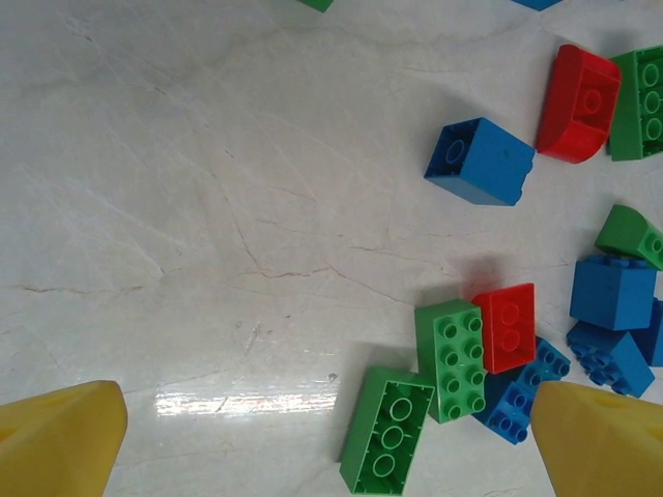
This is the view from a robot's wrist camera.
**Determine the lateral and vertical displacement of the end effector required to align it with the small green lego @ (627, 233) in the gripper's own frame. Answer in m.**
Shift 0.194m to the right and 0.032m down.

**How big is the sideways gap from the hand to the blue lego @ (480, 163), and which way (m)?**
0.076m to the right.

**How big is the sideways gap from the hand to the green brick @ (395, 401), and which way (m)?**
0.036m to the right.

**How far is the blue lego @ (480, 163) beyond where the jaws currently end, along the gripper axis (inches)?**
Roughly 5.1in ahead of the tips.

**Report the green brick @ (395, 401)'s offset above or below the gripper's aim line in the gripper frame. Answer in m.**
It's 0.092m down.

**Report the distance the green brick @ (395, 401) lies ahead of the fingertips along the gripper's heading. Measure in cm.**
The green brick @ (395, 401) is 8.8cm ahead.

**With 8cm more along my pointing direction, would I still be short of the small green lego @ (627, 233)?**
Yes

